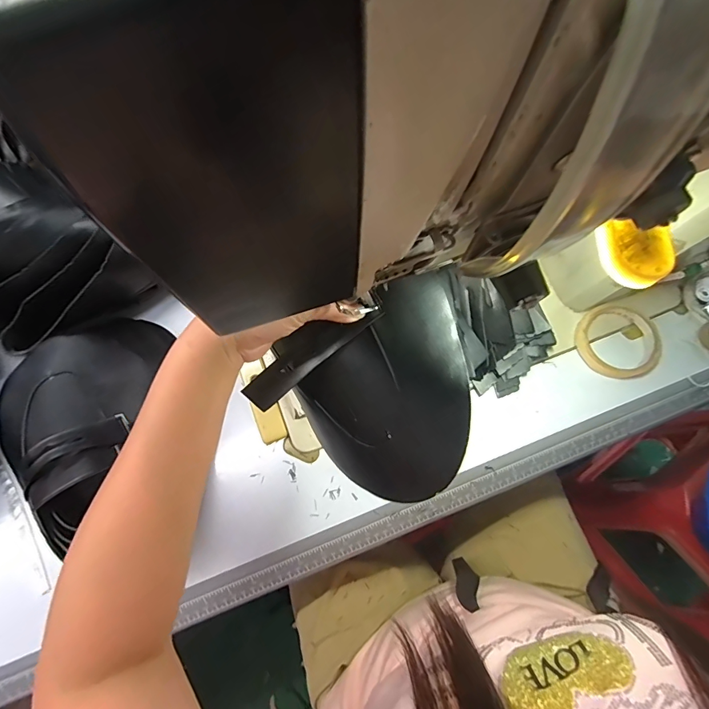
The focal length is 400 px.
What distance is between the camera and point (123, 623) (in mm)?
239

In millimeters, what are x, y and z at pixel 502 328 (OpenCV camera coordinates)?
(164, -29, 449)

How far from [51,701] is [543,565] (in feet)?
1.63

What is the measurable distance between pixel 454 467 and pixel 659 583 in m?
1.11

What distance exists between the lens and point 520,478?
0.45 m

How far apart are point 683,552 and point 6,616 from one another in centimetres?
97.0

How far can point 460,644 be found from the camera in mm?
283

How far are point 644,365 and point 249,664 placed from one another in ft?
3.67

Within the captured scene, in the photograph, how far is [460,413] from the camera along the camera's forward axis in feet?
0.92

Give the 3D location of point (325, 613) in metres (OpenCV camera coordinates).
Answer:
(-0.037, 0.325, 0.506)

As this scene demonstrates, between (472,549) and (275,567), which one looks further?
(472,549)

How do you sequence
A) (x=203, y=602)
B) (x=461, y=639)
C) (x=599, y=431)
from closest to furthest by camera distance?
(x=461, y=639) < (x=203, y=602) < (x=599, y=431)

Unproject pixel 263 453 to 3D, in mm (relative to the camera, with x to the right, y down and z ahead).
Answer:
(-103, 112, 457)

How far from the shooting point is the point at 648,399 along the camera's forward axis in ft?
1.53

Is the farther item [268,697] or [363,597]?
[268,697]

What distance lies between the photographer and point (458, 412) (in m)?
0.28

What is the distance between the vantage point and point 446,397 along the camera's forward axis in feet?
0.94

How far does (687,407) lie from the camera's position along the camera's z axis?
1.546ft

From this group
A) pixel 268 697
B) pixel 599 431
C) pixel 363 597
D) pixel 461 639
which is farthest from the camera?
pixel 268 697

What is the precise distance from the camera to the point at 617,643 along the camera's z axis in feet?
0.82

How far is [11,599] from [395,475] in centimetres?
44.0

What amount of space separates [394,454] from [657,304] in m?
0.41
